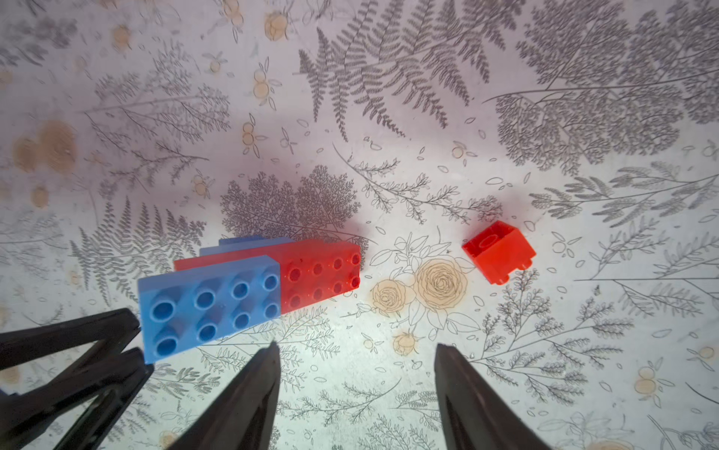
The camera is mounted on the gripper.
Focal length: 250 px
range to the small blue brick at <198, 305> from gripper tips	3.2in
